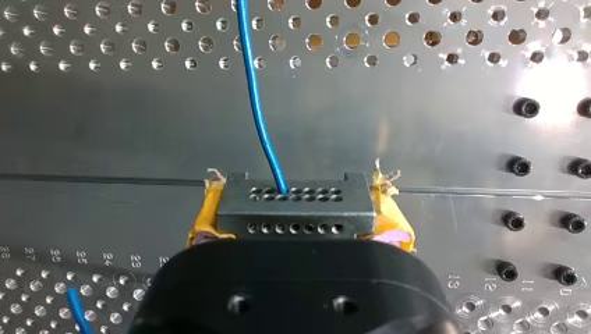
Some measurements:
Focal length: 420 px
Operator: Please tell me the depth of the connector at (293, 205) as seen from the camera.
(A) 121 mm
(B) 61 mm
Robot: A
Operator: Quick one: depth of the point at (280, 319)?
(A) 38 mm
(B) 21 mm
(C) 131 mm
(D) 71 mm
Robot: D
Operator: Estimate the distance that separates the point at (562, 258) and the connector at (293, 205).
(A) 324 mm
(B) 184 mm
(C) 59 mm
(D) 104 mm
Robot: B
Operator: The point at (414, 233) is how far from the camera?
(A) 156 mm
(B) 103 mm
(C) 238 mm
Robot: C
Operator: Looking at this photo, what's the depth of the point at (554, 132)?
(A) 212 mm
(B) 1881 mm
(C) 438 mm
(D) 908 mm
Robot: A
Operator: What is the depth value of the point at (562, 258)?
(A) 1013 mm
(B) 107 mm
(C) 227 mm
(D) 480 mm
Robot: C
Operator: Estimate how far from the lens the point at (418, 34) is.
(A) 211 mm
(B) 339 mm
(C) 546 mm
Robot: A
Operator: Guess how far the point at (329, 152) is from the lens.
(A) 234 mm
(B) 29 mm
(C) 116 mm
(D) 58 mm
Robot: A
